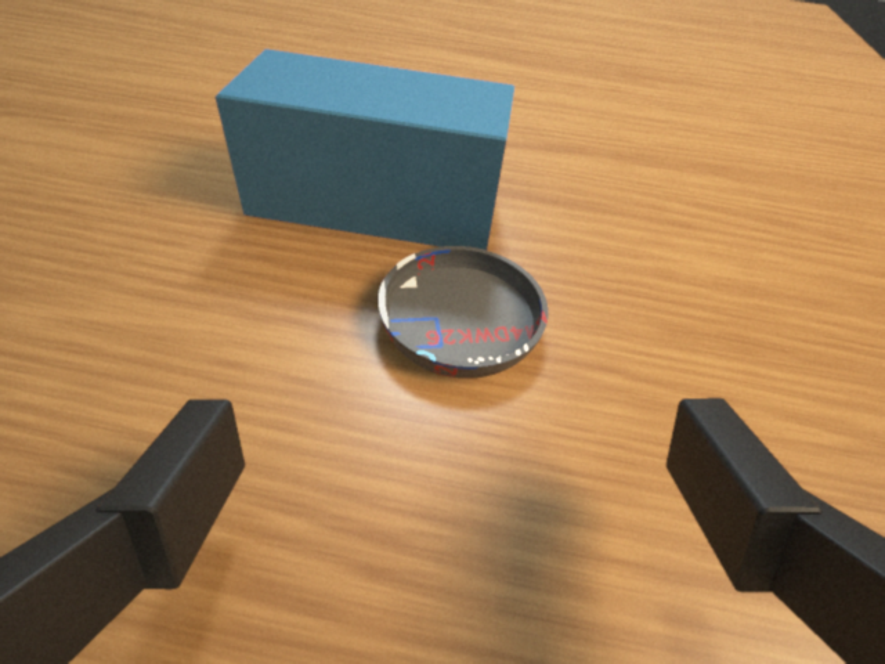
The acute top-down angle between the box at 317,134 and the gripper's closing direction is 8 deg.
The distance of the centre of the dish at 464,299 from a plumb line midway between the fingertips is 6.4 centimeters.
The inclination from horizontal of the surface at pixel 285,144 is 90 deg.
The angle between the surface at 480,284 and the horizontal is 0 deg.
